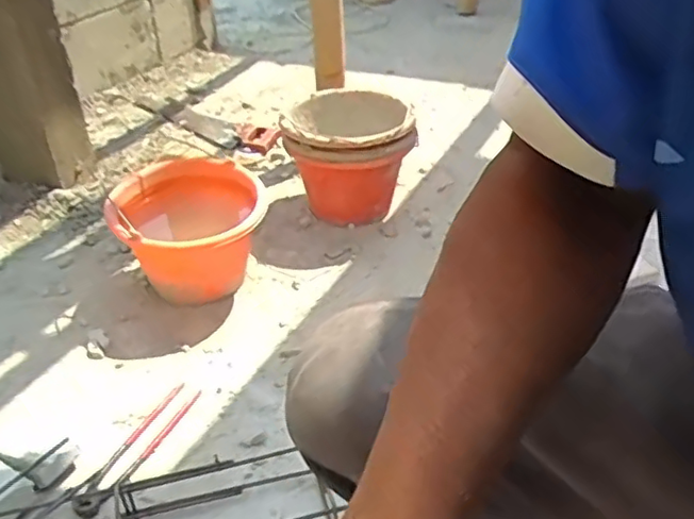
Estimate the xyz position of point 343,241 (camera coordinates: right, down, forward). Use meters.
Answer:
(-0.007, -0.033, 1.235)

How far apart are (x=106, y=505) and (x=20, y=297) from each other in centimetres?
53.6

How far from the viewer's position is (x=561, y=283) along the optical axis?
296 millimetres

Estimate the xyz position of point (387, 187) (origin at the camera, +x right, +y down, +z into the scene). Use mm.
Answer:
(79, -139, 1273)

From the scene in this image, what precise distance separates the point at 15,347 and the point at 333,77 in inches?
33.91

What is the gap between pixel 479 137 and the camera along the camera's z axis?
1.630 meters

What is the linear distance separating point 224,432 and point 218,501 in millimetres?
112

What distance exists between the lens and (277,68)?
2177mm

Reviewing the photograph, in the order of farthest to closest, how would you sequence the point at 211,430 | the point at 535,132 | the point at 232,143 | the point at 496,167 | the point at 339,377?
the point at 232,143, the point at 211,430, the point at 339,377, the point at 496,167, the point at 535,132

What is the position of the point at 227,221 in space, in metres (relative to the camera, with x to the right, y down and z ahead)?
(-0.234, -0.074, 1.287)

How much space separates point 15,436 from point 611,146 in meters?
0.823

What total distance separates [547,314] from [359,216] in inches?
39.00

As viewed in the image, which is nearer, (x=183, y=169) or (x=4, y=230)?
(x=183, y=169)

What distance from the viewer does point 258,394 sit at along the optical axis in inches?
36.27

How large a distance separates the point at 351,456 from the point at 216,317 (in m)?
0.730

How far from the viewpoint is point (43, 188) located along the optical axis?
146.7cm

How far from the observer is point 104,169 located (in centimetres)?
146.0

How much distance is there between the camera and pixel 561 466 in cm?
34.2

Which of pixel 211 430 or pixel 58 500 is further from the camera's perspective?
pixel 211 430

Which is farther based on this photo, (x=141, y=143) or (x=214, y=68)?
(x=214, y=68)

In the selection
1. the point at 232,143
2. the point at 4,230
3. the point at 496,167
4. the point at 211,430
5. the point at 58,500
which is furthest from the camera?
the point at 232,143

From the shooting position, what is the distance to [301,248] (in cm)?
123.4

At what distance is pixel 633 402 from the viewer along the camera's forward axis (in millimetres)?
369
